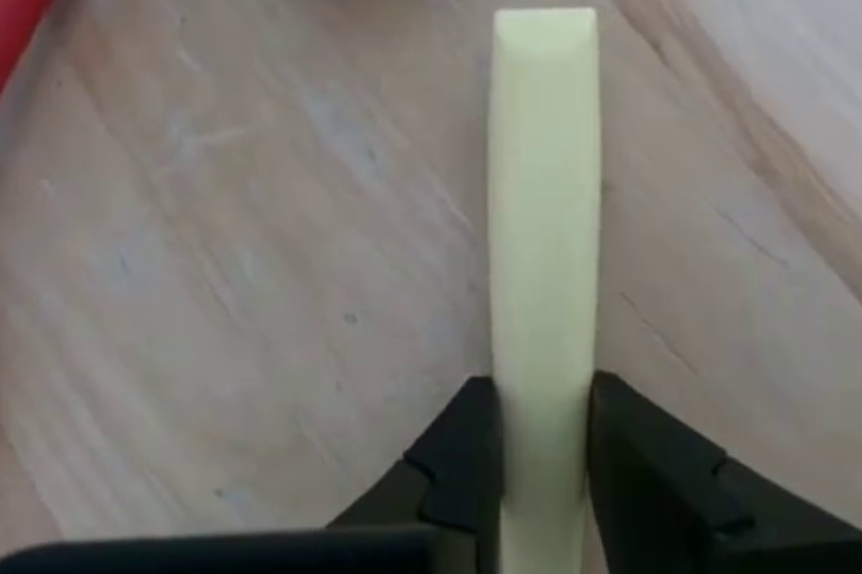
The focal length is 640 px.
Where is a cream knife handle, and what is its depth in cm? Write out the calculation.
Pixel: (547, 223)
Edges: (492, 322), (596, 322)
Size in the image = 596 - 492 = 104 px
Actual size ~ 1.6 cm
Distance = focal length * actual size / size in the image = 640 * 1.6 / 104 = 9.8 cm
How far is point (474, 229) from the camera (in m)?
0.10
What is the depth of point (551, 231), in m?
0.10
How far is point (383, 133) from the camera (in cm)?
10.1
